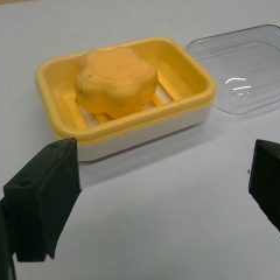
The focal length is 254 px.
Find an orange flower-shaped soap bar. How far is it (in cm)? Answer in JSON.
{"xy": [116, 81], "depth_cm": 18.0}
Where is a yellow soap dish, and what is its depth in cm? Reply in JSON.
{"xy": [182, 76], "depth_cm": 22.7}
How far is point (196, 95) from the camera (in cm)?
18.9
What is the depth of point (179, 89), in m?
0.229
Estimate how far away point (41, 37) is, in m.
0.293
